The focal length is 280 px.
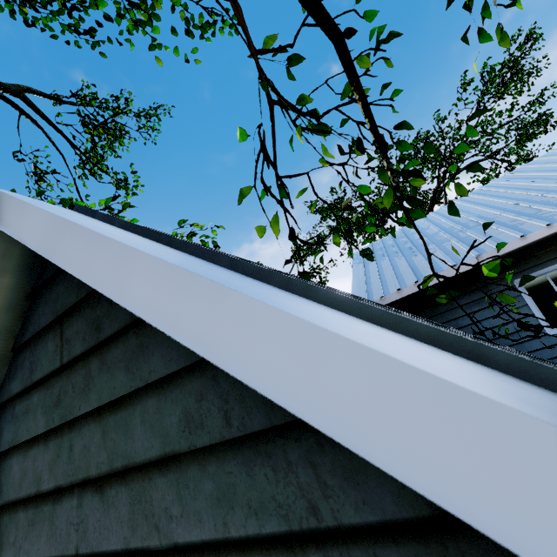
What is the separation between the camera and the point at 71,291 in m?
1.37

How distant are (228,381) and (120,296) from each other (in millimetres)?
400

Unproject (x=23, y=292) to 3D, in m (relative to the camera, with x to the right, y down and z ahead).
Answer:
(-1.42, 0.08, 1.55)

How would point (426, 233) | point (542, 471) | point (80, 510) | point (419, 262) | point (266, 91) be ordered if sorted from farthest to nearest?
point (426, 233) > point (419, 262) > point (266, 91) > point (80, 510) > point (542, 471)

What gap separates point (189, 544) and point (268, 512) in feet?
1.05

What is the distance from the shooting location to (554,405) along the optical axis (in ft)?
1.39

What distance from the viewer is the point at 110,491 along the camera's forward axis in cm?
105

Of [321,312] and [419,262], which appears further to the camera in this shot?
[419,262]

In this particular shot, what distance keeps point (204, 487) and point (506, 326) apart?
27.2ft

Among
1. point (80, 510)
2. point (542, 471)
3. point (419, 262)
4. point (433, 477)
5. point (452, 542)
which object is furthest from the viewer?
point (419, 262)

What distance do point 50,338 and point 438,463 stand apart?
1.74 meters

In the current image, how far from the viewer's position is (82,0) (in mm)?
5555

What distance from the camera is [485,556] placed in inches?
20.6

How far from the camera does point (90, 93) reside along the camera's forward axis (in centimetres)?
916

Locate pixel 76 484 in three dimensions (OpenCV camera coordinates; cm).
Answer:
(-85, 86, 117)

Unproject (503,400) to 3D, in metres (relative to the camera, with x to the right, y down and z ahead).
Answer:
(0.27, 0.14, 0.33)

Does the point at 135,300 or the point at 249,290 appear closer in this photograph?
the point at 249,290

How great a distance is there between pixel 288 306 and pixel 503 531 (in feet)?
1.28

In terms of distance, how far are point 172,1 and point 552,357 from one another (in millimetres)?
10226

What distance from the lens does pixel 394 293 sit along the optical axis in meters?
7.52

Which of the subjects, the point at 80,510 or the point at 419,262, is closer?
the point at 80,510

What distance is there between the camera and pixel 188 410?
3.00 feet

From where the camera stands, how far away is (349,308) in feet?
2.71
